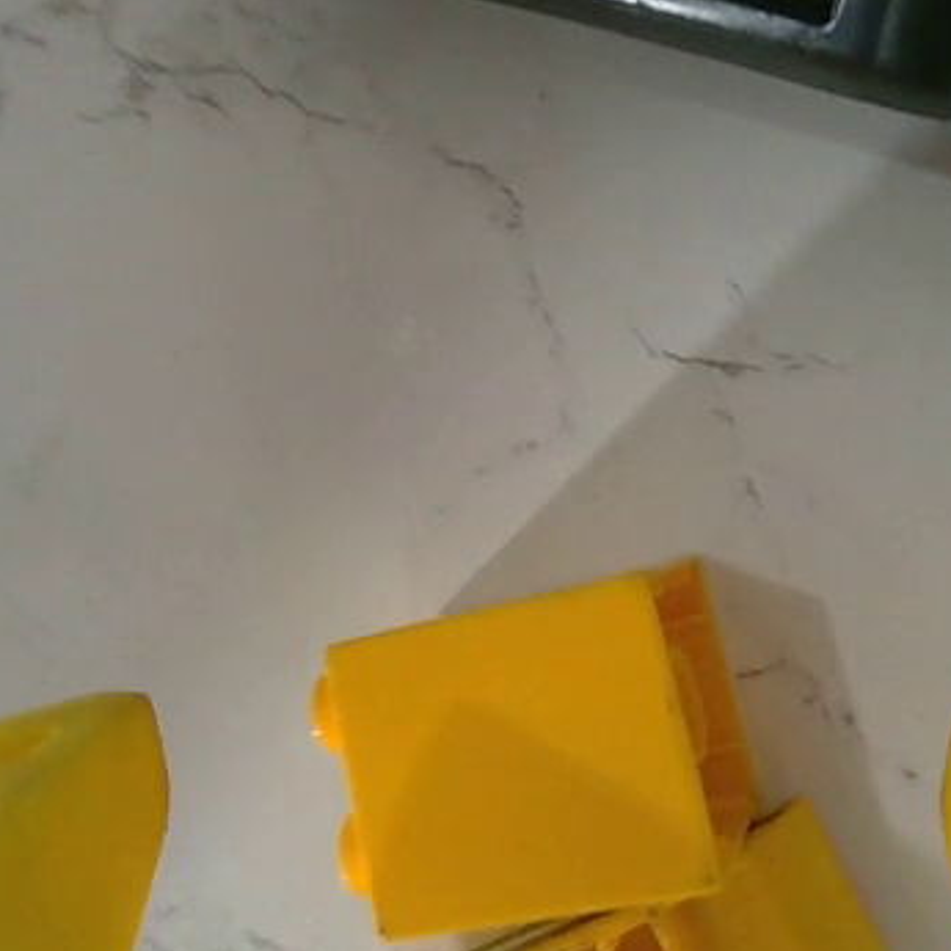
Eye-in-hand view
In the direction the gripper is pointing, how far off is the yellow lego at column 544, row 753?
14 mm or so.
